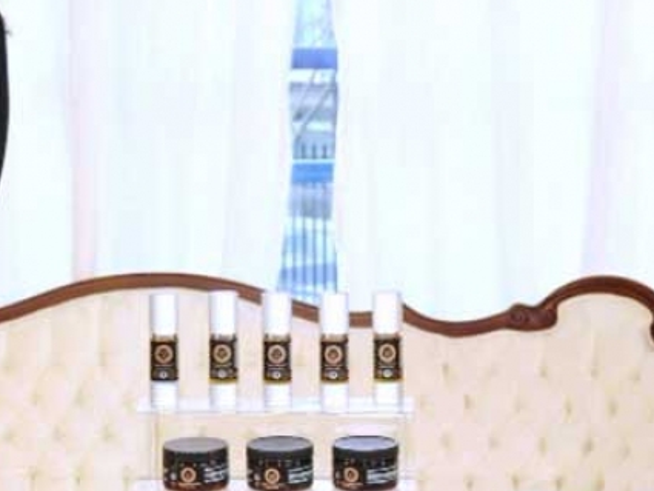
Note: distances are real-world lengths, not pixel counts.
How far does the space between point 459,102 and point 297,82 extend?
42 centimetres

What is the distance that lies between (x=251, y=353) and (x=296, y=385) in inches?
9.2

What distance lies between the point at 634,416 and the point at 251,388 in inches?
35.0

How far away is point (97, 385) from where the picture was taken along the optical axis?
3.77m

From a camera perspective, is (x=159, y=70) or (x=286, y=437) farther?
(x=159, y=70)

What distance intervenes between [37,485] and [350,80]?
122cm

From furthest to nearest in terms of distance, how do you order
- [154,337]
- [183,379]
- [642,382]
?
1. [642,382]
2. [183,379]
3. [154,337]

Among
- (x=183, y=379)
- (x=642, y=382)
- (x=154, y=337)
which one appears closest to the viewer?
(x=154, y=337)

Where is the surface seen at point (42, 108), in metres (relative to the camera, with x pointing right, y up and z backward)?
(-0.71, 0.34, -4.11)

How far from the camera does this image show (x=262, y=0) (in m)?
4.03

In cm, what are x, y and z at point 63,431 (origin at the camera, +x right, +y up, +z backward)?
(-60, -42, -375)

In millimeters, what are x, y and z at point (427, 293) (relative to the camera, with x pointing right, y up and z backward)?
(248, -118, -4072)

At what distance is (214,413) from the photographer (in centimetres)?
236

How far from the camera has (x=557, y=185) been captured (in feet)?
13.4

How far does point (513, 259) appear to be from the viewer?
4052mm

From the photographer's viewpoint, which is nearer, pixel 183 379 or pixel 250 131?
pixel 183 379

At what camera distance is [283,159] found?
4.05m

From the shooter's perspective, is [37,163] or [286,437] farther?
[37,163]

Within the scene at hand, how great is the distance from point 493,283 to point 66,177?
1103 mm

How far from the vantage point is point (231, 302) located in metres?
2.36

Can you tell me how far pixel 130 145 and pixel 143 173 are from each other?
8cm

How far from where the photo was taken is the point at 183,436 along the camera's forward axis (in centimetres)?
259

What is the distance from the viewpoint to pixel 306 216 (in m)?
4.18
